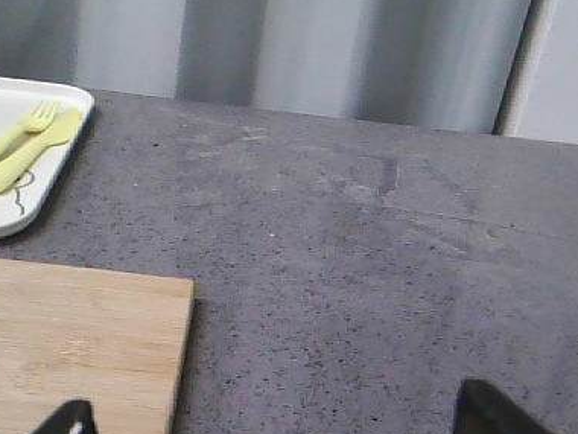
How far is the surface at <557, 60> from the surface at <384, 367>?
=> 43.5 centimetres
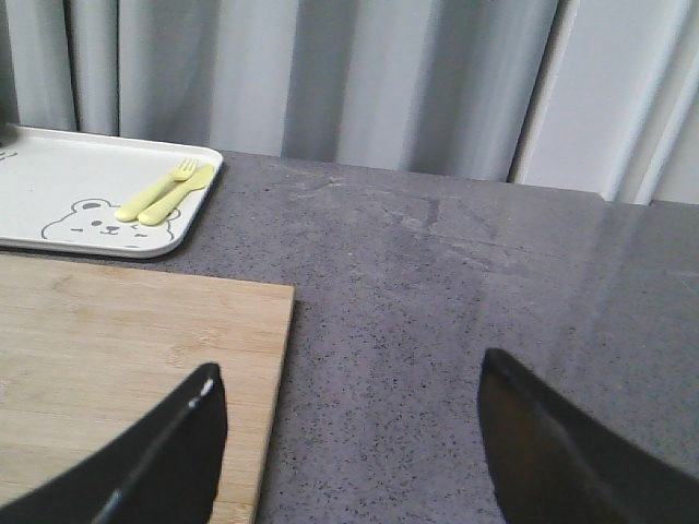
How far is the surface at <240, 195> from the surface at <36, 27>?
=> 33.5 centimetres
